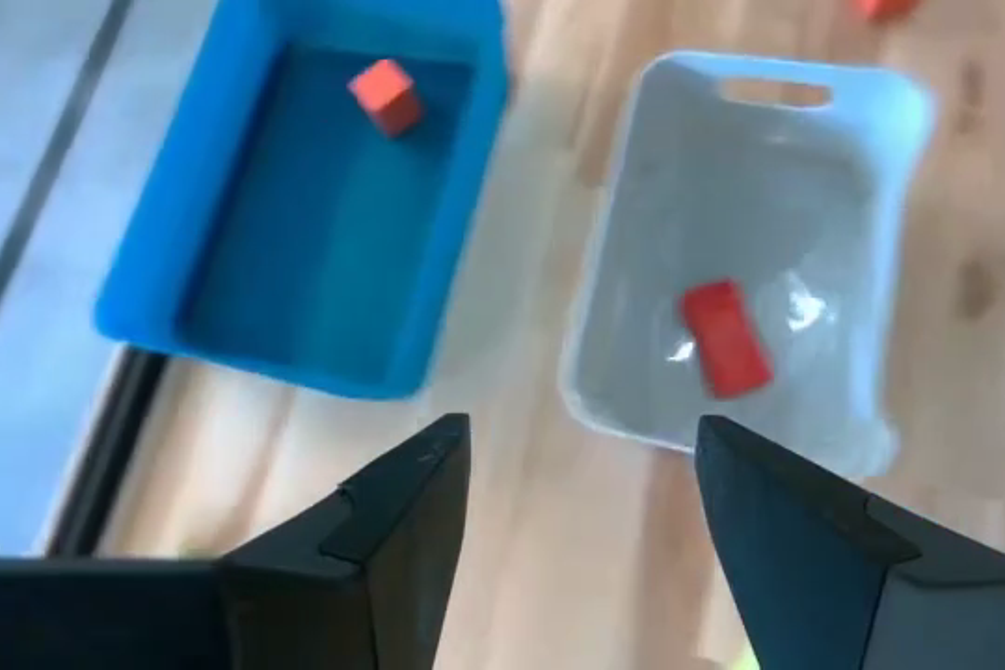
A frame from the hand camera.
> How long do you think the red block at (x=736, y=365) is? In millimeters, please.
63 mm
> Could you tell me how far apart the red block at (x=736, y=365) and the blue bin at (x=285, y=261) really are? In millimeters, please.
290 mm
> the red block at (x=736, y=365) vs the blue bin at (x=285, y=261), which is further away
The blue bin
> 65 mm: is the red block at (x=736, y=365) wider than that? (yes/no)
No
